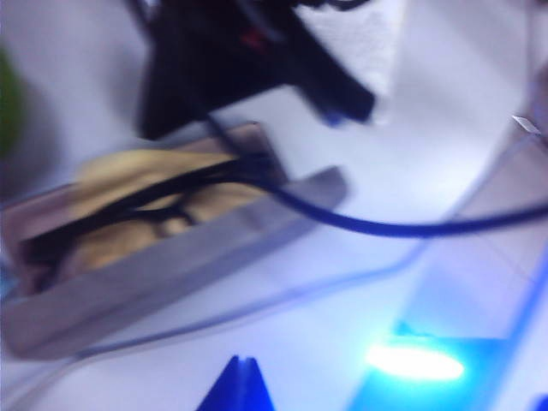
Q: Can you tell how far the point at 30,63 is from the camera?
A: 22.8 cm
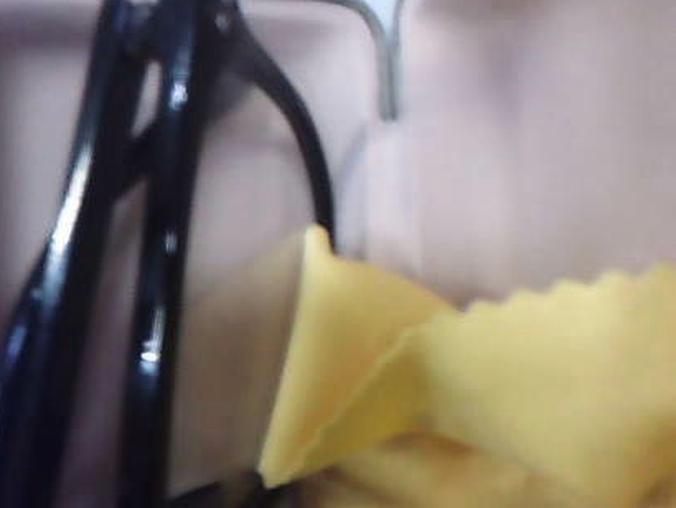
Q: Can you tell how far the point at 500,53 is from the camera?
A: 12.0 cm
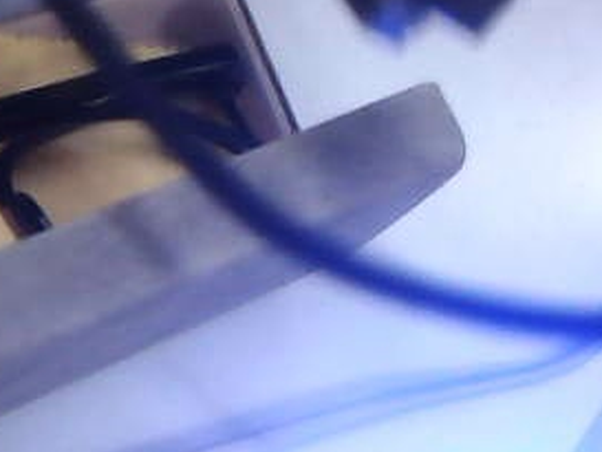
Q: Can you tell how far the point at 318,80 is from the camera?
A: 27.0 cm
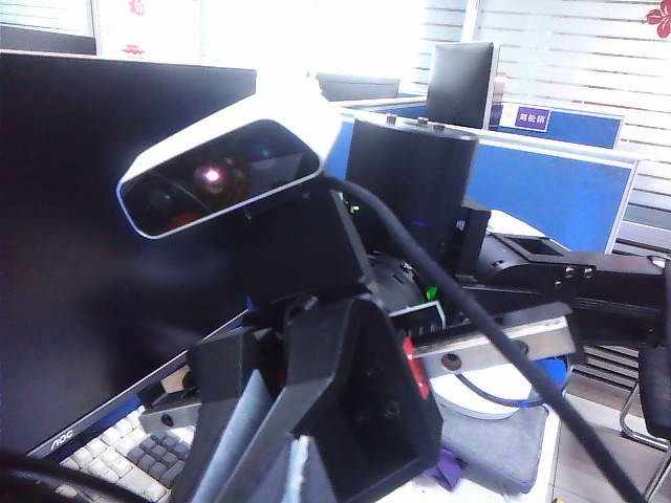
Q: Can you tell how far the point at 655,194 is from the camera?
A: 196.4 cm
